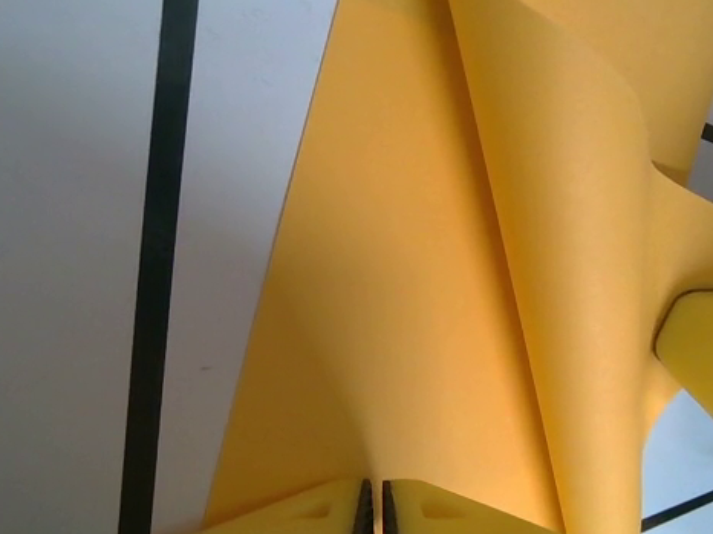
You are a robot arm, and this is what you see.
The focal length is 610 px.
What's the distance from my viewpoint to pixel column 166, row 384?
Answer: 7.3 cm
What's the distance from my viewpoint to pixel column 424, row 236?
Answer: 9.4 cm
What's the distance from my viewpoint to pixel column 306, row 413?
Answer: 8.5 cm
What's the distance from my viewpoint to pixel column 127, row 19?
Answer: 6.5 cm
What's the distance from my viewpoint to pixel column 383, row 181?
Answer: 8.8 cm
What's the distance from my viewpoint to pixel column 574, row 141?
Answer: 8.5 cm
